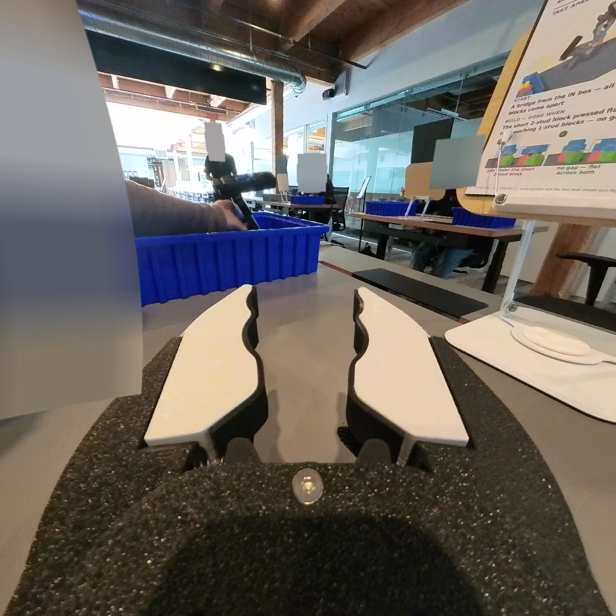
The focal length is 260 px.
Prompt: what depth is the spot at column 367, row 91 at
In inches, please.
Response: Depth: 179.2 in.

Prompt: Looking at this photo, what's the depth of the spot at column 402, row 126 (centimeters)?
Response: Around 427.0 cm.

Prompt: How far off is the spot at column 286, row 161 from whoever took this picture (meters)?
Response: Approximately 3.533 m.

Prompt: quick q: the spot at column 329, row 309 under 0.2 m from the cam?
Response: no

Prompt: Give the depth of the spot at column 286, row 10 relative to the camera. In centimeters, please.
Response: Estimated at 390.5 cm.

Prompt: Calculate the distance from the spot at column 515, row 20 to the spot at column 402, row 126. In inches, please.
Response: They're about 64.5 in apart.

